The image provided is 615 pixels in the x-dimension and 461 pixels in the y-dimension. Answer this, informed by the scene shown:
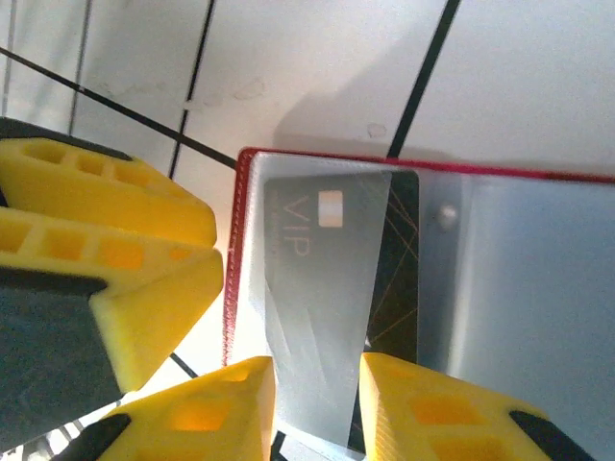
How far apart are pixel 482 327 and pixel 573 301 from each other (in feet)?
0.068

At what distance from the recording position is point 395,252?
106 millimetres

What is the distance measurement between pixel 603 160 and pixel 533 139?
1.6 cm

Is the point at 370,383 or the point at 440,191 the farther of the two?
the point at 440,191

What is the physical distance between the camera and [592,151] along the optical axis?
3.53 inches

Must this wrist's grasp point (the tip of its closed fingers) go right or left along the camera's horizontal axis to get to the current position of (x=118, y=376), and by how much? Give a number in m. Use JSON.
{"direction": "left", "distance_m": 0.047}

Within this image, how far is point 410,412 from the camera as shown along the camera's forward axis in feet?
0.212

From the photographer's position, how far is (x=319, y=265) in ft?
0.399

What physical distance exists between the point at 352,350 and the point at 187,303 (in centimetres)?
5.1

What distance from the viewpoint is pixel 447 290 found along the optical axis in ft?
0.330

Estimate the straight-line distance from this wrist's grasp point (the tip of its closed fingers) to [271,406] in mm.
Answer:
13

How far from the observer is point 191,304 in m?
0.102

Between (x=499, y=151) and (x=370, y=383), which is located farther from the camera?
(x=499, y=151)

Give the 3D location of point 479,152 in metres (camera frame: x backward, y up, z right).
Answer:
(-0.103, 0.023, 0.047)

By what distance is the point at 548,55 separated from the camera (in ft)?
0.307

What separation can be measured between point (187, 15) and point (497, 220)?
0.499 feet

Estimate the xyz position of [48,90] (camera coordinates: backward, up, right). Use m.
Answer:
(-0.239, 0.092, -0.165)

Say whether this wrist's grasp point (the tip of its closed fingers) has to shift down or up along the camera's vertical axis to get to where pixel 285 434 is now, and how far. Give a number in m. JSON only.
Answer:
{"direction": "down", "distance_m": 0.044}

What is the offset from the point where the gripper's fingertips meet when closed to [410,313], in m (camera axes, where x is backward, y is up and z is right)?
(-0.012, 0.012, 0.027)

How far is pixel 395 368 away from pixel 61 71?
25.9cm

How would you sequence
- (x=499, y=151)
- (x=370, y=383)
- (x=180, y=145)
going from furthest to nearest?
(x=180, y=145) > (x=499, y=151) > (x=370, y=383)

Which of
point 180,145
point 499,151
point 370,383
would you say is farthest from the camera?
point 180,145

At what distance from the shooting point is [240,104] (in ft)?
0.495

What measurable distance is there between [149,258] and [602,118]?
11.3 centimetres

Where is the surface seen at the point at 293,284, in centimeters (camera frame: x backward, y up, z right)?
(-12.8, -1.7, -0.5)

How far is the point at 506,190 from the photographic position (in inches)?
3.92

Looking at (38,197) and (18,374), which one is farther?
(38,197)
